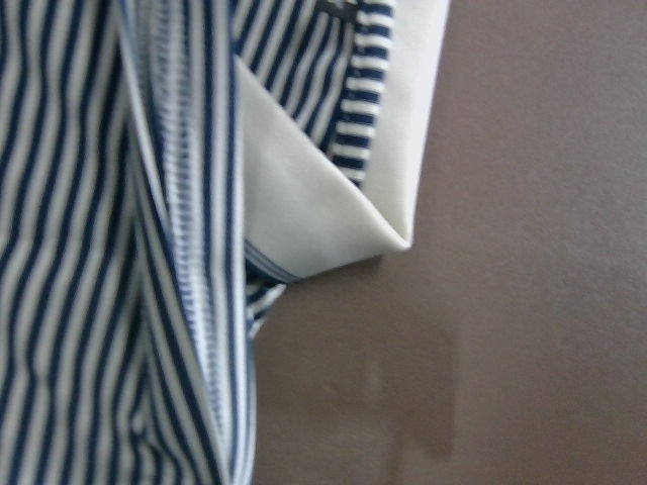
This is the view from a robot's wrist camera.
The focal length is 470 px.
Prompt: Looking at this photo, is pixel (71, 228) or pixel (500, 223) farther from where the picture was taken?
Response: Pixel (500, 223)

Prompt: how far is it pixel (87, 325) to pixel (16, 434)
(Unit: cm)
Response: 3.5 centimeters

Prompt: If I'm looking through this camera, how far away is pixel (87, 325)? (Unit: cm)
Response: 13.2 centimeters

Prompt: If I'm looking through this camera, how far away is pixel (16, 434)? (Unit: cm)
Response: 12.8 centimeters

